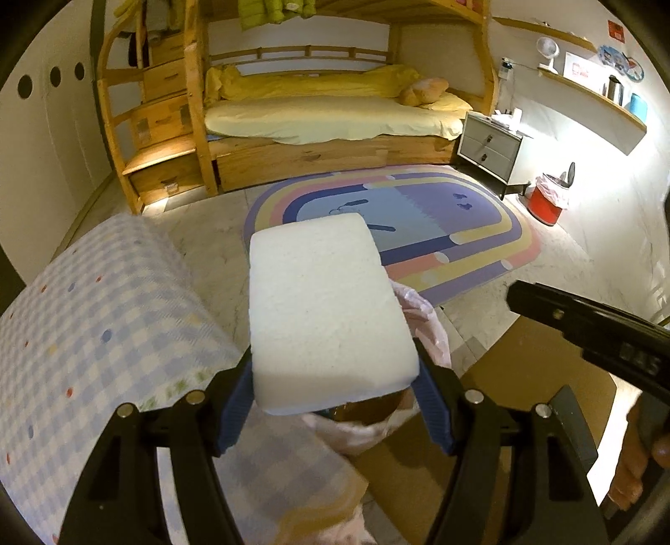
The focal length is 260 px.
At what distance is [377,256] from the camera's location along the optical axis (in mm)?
133

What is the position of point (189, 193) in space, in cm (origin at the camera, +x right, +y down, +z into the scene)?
(-78.1, -48.4, 117.3)

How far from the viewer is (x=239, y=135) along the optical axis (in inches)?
37.65

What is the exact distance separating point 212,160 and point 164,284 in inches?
41.57

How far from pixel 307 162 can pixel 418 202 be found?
1.923ft

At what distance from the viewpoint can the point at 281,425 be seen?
6.27 inches

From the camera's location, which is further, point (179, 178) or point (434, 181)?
point (434, 181)

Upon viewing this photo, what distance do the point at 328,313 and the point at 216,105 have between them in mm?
1652

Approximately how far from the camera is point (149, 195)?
1.087 meters

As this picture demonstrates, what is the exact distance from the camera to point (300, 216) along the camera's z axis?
1019 millimetres

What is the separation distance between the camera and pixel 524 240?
1.019m

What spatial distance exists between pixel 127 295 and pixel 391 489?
0.330 meters

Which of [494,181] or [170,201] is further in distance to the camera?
[494,181]

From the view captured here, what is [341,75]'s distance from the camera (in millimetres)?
1870

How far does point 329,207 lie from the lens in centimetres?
106.7

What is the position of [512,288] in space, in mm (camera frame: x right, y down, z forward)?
(102, 2, 122)

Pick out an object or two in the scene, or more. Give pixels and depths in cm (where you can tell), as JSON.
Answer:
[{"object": "grey nightstand", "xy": [490, 146], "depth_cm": 119.0}, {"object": "pink bag", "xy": [423, 319], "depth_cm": 38.2}, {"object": "red bin", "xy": [545, 203], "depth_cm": 110.9}, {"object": "checked blue-and-white covered seat", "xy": [105, 319]}, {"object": "wooden bunk bed", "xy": [327, 117], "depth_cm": 107.1}, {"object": "white foam block", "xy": [323, 310], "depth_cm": 11.2}]

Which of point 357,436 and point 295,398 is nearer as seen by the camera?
point 295,398
